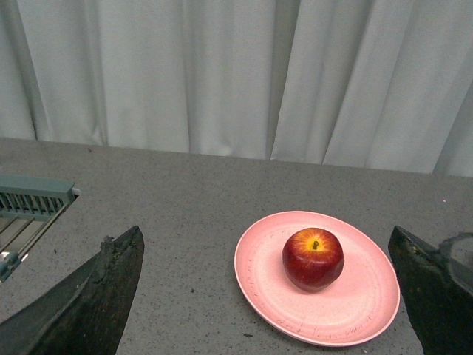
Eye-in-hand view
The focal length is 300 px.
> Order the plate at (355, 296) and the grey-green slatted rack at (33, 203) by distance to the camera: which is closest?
plate
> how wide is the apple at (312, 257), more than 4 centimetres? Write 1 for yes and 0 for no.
1
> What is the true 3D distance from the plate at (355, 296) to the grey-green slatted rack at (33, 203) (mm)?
632
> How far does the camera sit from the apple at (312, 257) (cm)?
37.1
